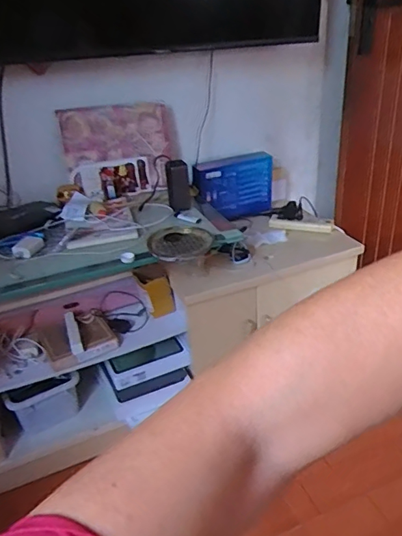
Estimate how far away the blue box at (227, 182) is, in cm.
158.8
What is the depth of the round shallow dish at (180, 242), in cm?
119.6
